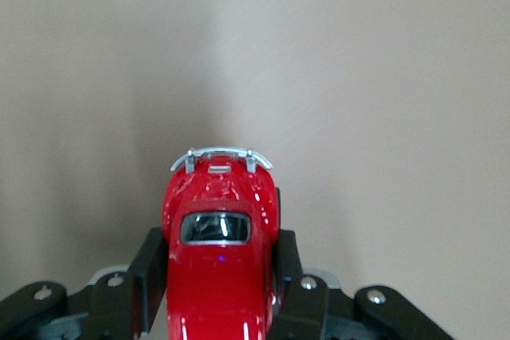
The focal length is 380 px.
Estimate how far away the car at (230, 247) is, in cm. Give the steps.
Real span ≈ 3.8 cm
Endpoints: (168, 247), (274, 247)
Apparent span = 274 - 168 = 106 px
Distance from the camera = focal length * real span / apparent span = 380 * 3.8 / 106 = 13.6 cm
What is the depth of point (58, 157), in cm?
22.9
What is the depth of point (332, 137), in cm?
24.8
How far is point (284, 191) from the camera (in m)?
0.245
